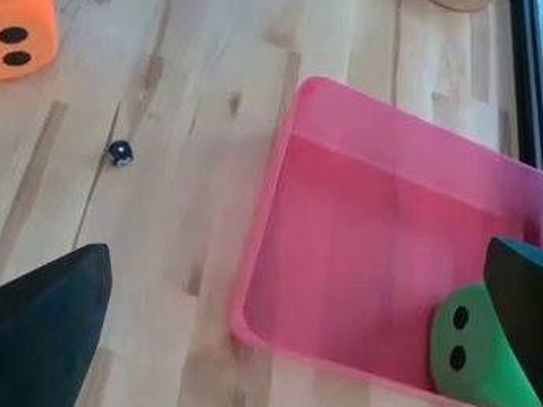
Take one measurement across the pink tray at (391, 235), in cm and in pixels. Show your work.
Physical size ≈ 19.1 cm
Edge pixels: (361, 376), (463, 137)
Apparent size = √((463 - 361)² + (376 - 137)²) = 260 px
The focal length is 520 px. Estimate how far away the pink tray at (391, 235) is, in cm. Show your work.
Distance = focal length × physical size / apparent size = 520 × 19.1 / 260 = 38.2 cm
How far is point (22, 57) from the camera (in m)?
0.341
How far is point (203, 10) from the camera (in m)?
0.437
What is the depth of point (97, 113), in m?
0.374
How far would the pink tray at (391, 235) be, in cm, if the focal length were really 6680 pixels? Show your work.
Distance = focal length × physical size / apparent size = 6680 × 19.1 / 260 = 490.7 cm
